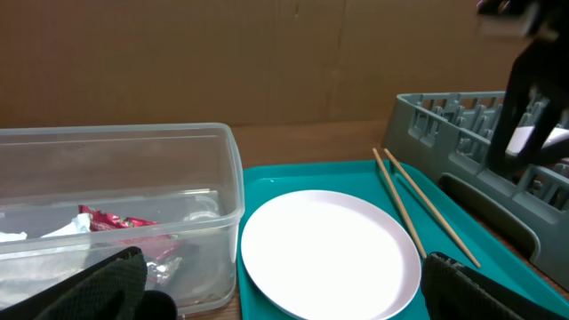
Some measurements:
<question>Lateral shift needed to align the end effector with the white plate at [332, 262], in inches? Return JSON. Use signs: + is right.</question>
<answer>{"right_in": 2.0}</answer>
<question>tcp to the white plate at [332, 262] along the approach axis, how far
In inches, please. Return JSON.</question>
<answer>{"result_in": 6.2}</answer>
